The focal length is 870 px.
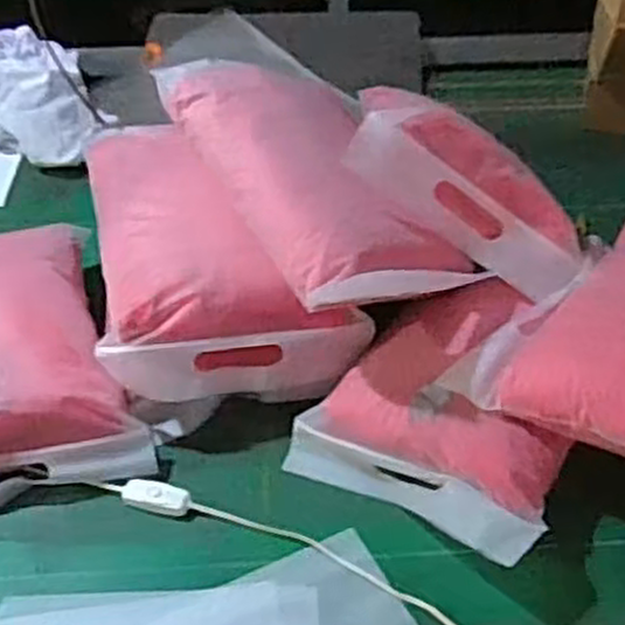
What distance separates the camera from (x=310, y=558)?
69.1cm

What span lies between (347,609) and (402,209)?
349 millimetres

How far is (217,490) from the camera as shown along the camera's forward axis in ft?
2.454

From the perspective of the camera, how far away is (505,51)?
132.1 centimetres

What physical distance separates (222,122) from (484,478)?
384 millimetres

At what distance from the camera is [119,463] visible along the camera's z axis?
75.8 cm

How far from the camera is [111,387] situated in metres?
0.764

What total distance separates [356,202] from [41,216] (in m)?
0.498

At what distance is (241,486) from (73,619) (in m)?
0.175

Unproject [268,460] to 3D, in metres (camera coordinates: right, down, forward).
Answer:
(-0.040, 0.133, 0.772)

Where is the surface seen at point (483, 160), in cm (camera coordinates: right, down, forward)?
(15.2, -13.4, 78.5)

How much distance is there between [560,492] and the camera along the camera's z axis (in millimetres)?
722

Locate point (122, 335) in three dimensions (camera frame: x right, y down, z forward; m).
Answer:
(-0.160, 0.021, 0.746)

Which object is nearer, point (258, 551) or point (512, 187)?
point (258, 551)

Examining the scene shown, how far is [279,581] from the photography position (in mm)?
681

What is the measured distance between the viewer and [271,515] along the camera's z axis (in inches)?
28.77

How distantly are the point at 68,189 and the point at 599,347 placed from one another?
72.0 cm

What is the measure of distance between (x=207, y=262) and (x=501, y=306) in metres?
0.265

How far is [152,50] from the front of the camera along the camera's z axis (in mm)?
1280

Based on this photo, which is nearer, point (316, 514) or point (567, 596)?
point (567, 596)
